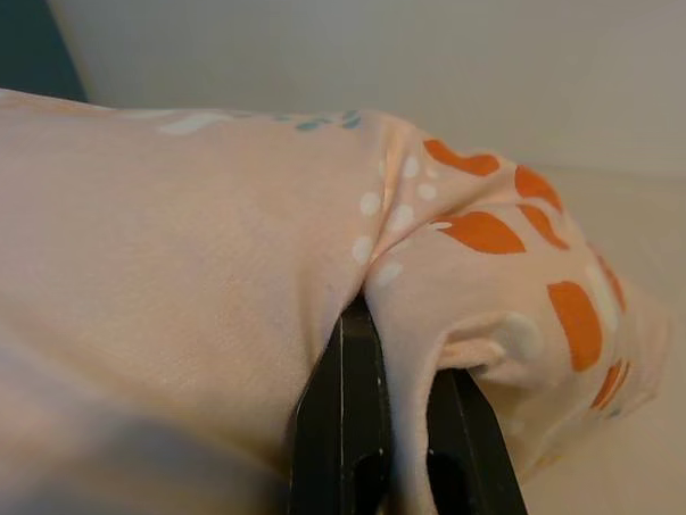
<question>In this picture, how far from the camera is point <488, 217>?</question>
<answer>11.8 cm</answer>
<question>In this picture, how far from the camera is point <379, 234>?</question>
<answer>10.9 cm</answer>
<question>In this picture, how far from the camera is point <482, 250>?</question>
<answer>10.0 cm</answer>
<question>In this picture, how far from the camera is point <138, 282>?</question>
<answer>8.7 cm</answer>
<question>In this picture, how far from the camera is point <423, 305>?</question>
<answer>8.4 cm</answer>
